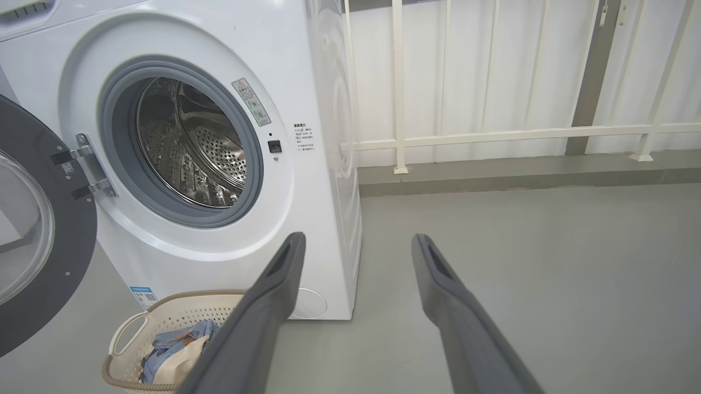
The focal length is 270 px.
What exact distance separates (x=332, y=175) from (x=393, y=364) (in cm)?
42.0

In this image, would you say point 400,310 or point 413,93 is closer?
point 400,310

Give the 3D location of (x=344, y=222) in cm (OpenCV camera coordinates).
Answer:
(-0.7, 6.6, 62.8)

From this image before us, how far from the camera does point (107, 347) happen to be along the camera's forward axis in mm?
685

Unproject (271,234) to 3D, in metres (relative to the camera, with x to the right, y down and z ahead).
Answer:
(-0.162, 0.084, 0.575)

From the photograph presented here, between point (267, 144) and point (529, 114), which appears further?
point (529, 114)

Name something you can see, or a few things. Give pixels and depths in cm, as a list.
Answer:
- basket (164, 307): 63.3 cm

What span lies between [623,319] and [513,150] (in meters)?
0.98

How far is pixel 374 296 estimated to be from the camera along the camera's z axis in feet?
2.46

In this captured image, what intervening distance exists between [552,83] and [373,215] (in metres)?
0.97

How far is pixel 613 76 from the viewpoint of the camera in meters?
1.13

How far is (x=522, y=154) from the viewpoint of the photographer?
54.69 inches

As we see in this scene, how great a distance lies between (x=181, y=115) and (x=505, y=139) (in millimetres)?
1313

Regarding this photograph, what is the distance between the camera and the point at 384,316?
0.69 metres

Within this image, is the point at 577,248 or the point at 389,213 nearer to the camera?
the point at 577,248

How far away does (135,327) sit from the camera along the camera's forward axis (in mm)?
579

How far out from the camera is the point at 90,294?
90.2cm

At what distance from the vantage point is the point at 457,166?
139.9 centimetres
